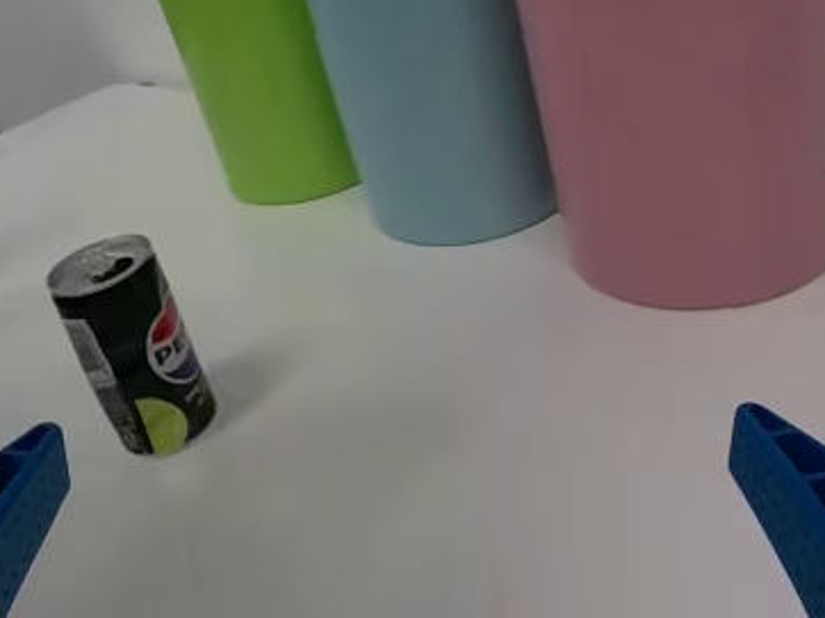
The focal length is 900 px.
Q1. Estimate the actual length of the can. Measure in millimetres. Just the number.
A1. 113

Q2. Planning a pinch grasp: is the can narrower than the 30 millimetres finger gap?
A2. No

Q3. Depth estimate for the can, please. Measure in millimetres. Just the number.
A3. 430

